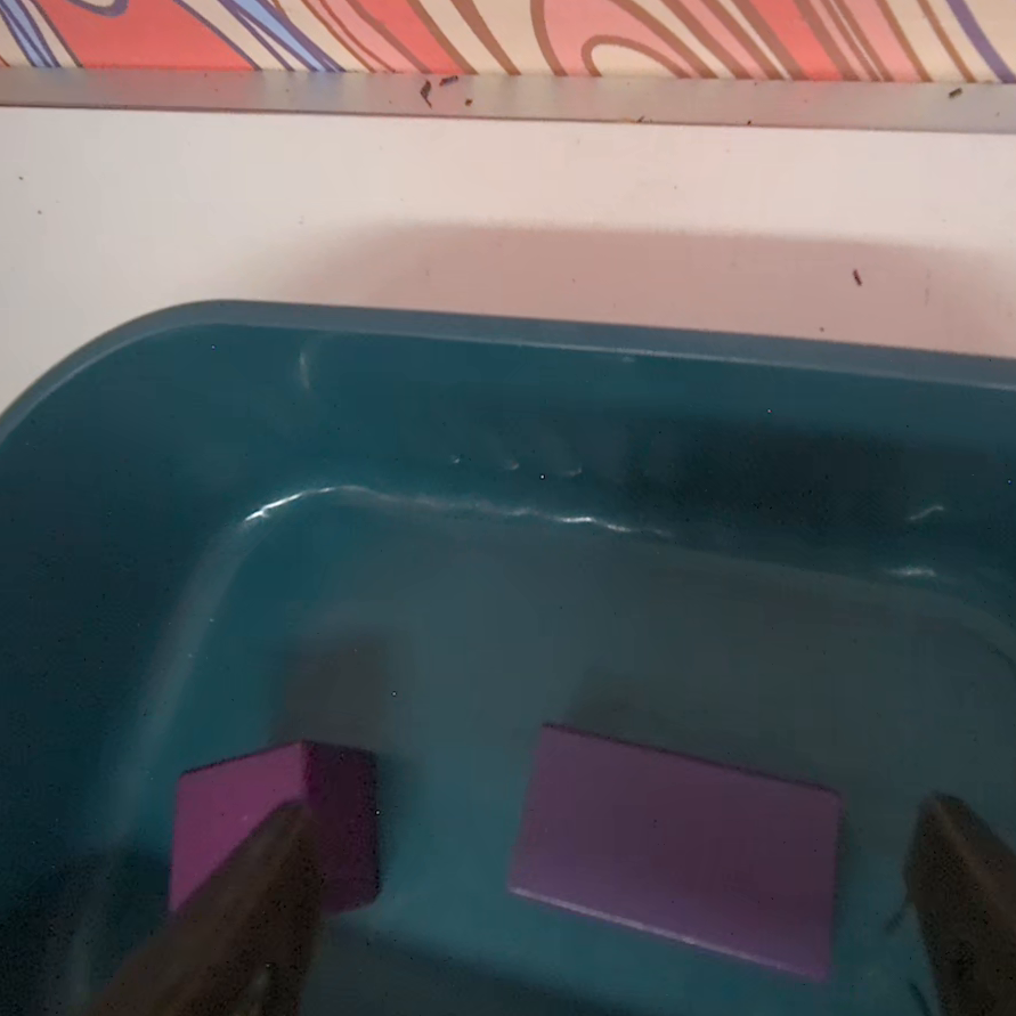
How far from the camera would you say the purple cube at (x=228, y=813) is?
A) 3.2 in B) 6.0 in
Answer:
B) 6.0 in
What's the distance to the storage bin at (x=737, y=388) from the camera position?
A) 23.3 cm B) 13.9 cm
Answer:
B) 13.9 cm
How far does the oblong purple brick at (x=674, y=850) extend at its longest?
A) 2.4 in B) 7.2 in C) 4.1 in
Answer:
A) 2.4 in
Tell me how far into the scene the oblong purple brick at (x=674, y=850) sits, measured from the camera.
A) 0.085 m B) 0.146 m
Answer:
B) 0.146 m
